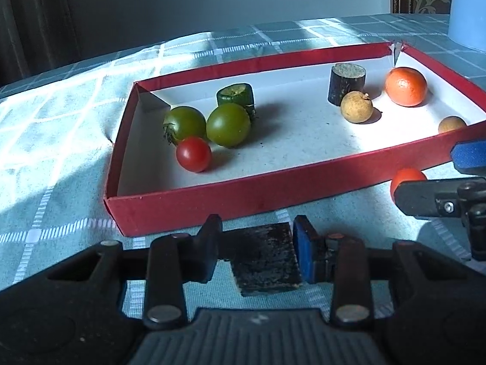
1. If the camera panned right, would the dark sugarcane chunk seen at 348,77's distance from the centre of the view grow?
No
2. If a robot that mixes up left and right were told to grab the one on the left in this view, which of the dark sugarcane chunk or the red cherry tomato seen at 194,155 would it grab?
The dark sugarcane chunk
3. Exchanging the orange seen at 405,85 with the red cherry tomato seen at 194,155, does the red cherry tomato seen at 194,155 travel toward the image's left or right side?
Right
